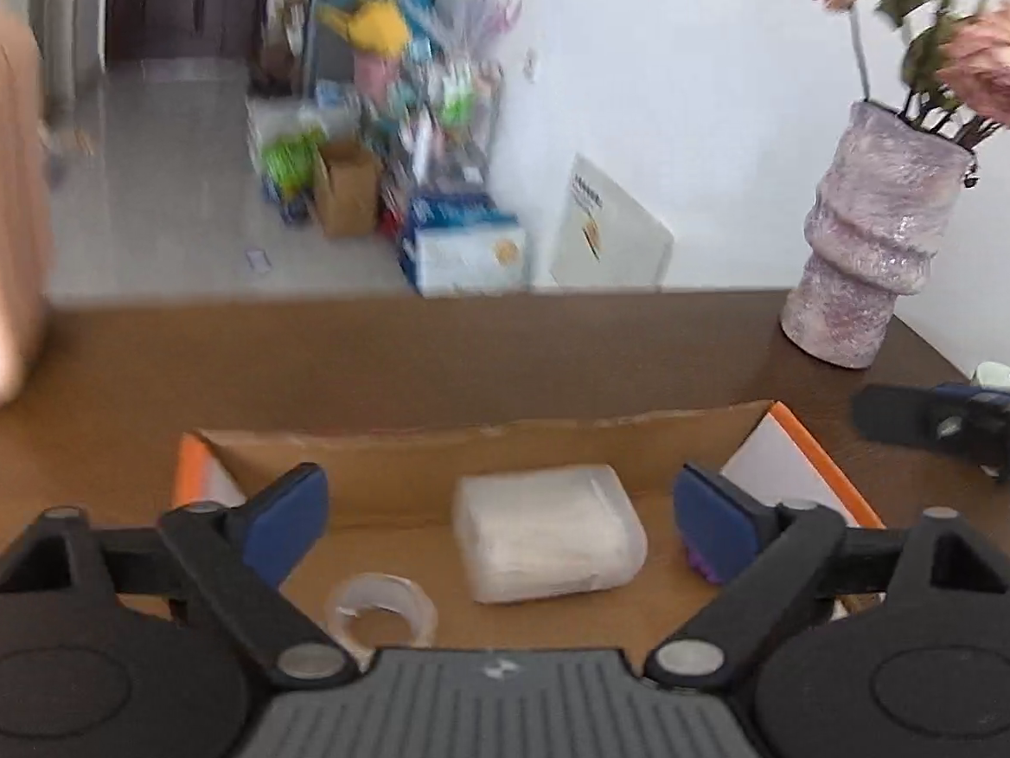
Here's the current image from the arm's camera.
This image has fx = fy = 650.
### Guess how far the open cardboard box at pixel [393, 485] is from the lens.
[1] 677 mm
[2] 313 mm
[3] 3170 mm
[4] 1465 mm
2

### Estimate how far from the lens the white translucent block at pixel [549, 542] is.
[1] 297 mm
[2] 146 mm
1

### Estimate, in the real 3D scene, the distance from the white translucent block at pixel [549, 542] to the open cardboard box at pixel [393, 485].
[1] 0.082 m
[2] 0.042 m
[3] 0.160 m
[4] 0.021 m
1

